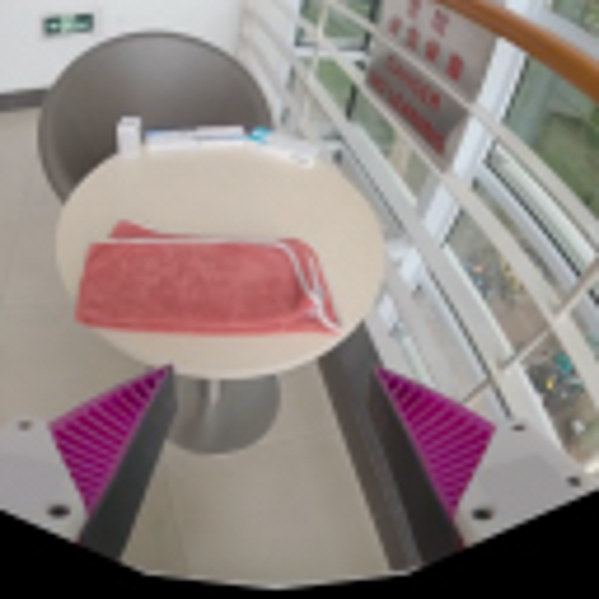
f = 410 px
<question>Estimate the distance from the camera to point (531,315). Use a full sentence.</question>
<answer>Point (531,315) sits 167.7 cm from the camera.</answer>
<question>Say how far point (479,53) is from point (535,49). Use a full sentence.</question>
<answer>Measured in 3D, the distance from point (479,53) to point (535,49) is 16.6 cm.</answer>
<question>quick check: point (53,348) or point (198,259) closer to cam? Use a full sentence.</question>
<answer>For point (53,348) versus point (198,259), closer to the camera is point (198,259).</answer>
<question>Guess how far point (535,49) is from the lens. Use a full sentence.</question>
<answer>In camera coordinates, point (535,49) has a depth of 44.4 cm.</answer>
<question>need distance point (212,152) to point (198,259)
Use a full sentence.</question>
<answer>Point (212,152) and point (198,259) sit about 33.3 cm from each other.</answer>
<question>Depth ordering question: point (212,152) in front of point (479,53) relative to the camera? True or false?</question>
<answer>False.</answer>
<question>Would you say point (198,170) sits under 40 cm away from the camera? True or false?</question>
<answer>False.</answer>
